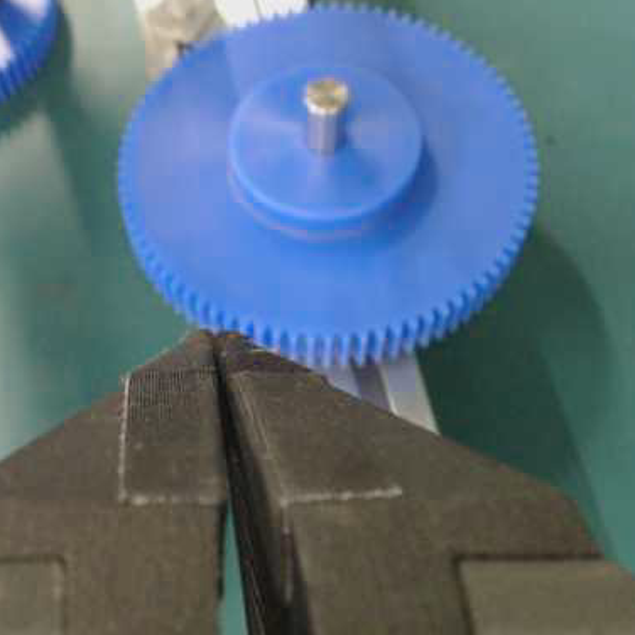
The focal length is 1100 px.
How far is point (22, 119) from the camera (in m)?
0.410
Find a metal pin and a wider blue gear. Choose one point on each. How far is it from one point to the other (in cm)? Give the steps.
Metal pin: at (325, 95), depth ≈ 30.2 cm
Wider blue gear: at (358, 252), depth ≈ 30.8 cm
Gap across the image ≈ 4.4 cm
Depth gap = 30.8 - 30.2 = 0.6 cm
Total distance = sqrt(gap across the image^2 + depth gap^2) = sqrt(4.4^2 + 0.6^2) = 4.4 cm
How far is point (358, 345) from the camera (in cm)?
29.8
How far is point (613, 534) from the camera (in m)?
0.314
